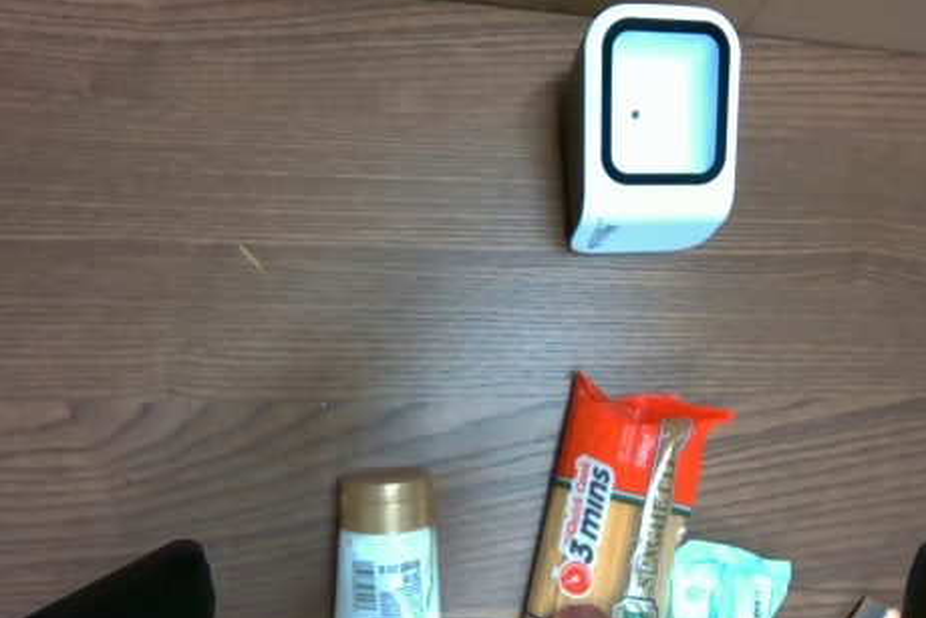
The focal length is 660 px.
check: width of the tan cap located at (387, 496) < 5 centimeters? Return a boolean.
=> True
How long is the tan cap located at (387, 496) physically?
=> 4.7 centimeters.
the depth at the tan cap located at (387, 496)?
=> 33.6 centimeters.
